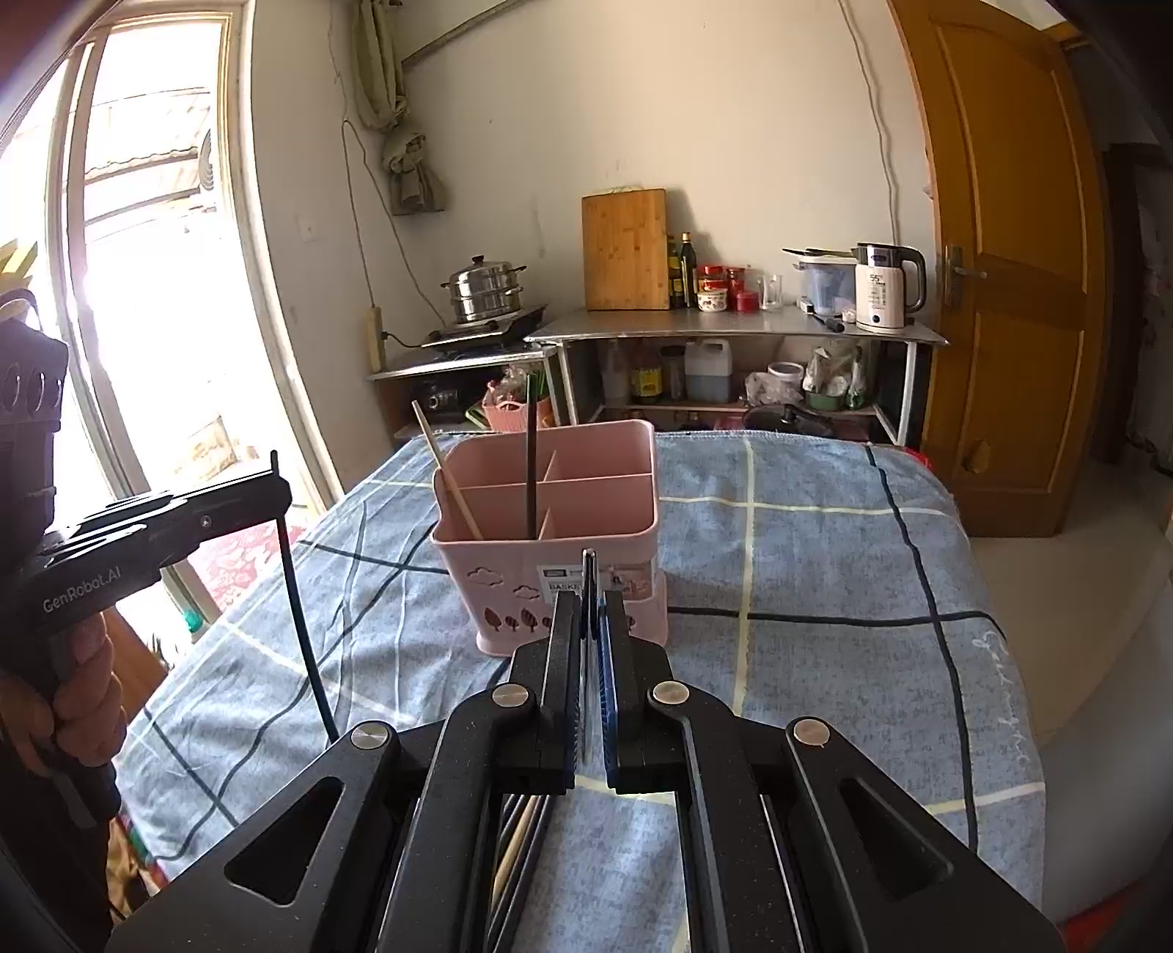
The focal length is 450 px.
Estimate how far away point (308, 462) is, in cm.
135.1
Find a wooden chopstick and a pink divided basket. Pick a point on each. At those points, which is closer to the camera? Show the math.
Wooden chopstick: pixel (445, 475), depth ≈ 30.3 cm
Pink divided basket: pixel (506, 547), depth ≈ 27.0 cm
Depths: 27.0 < 30.3
Closer: pink divided basket
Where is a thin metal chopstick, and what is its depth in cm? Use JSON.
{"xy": [589, 569], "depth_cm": 13.9}
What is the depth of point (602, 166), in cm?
130.3
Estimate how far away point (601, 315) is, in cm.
143.3
